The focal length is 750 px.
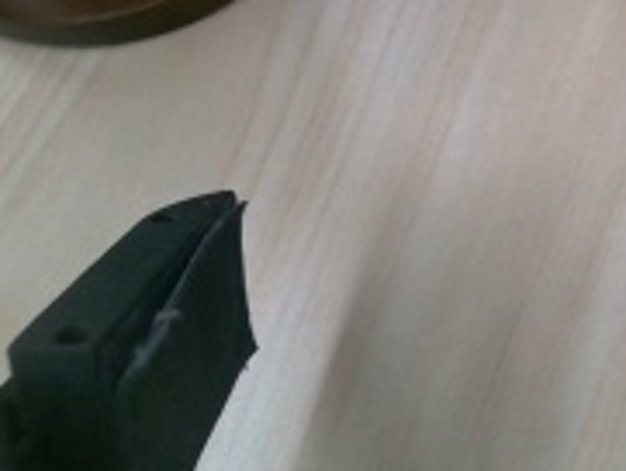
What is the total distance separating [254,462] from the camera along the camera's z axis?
142 millimetres

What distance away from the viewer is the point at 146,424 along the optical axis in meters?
0.07

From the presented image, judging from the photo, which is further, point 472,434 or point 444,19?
point 444,19

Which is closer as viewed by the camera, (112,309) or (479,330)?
(112,309)

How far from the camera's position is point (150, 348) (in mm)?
74

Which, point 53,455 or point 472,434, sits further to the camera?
point 472,434

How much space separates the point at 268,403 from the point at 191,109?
62 mm

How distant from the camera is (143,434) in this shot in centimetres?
7.3

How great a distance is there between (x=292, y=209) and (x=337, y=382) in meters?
0.04

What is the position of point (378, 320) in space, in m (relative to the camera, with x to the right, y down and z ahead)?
(0.013, 0.016, 0.145)

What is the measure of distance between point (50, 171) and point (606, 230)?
112 millimetres

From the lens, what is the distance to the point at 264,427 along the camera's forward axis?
14.3 cm

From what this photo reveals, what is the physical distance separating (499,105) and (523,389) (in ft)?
0.19

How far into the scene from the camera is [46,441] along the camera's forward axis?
70mm

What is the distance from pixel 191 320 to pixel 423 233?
74mm

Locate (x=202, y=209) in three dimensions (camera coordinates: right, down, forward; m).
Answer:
(-0.013, -0.003, 0.094)

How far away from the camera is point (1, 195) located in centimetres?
16.1

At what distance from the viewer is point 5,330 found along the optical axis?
0.505 ft

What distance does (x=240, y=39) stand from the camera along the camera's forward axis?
0.16 m

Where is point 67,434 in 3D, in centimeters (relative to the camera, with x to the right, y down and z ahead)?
(-2.0, 1.7, 7.0)

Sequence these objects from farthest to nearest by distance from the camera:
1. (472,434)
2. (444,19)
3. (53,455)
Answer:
(444,19) → (472,434) → (53,455)

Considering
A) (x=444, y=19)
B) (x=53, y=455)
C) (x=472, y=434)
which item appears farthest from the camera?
(x=444, y=19)

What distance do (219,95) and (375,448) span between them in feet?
0.26
